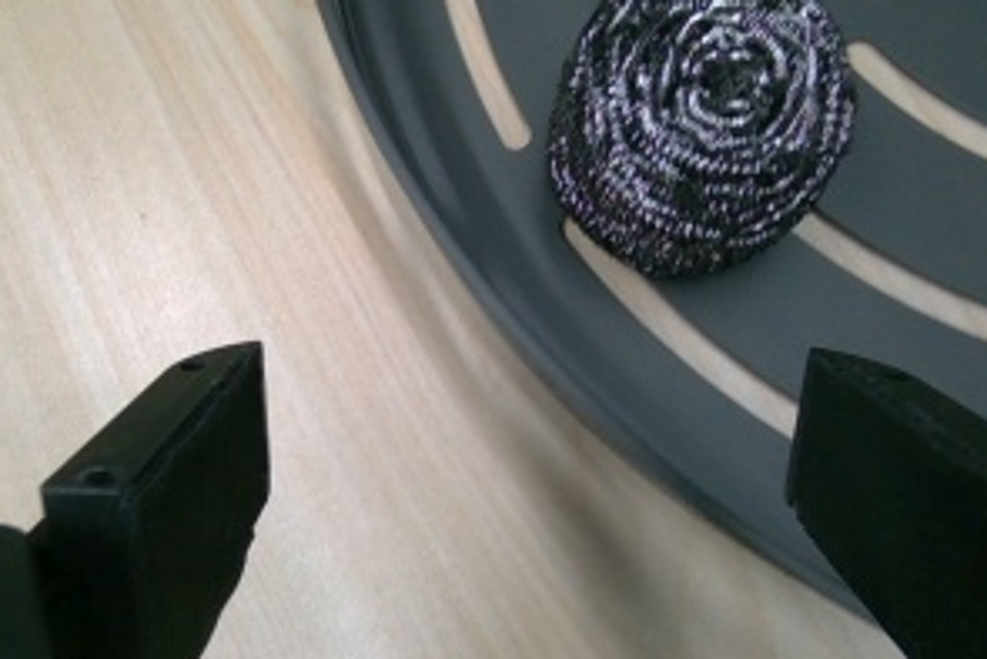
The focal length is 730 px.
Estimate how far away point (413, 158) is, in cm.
18.1
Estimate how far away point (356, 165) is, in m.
0.186
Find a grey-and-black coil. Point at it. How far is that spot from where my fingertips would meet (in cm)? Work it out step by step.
Where the fingertips would meet: at (514, 373), depth ≈ 11.2 cm
Grey-and-black coil: at (704, 118), depth ≈ 13.7 cm
Forward = object depth - fingertip depth = 13.7 - 11.2 = 2.5 cm
Right of the fingertips ≈ 3.8 cm
Down from the fingertips ≈ -4.6 cm
Distance = √(forward² + right² + down²) = √(2.5² + 3.8² + (-4.6)²) = 6.5 cm
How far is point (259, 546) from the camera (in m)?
0.175
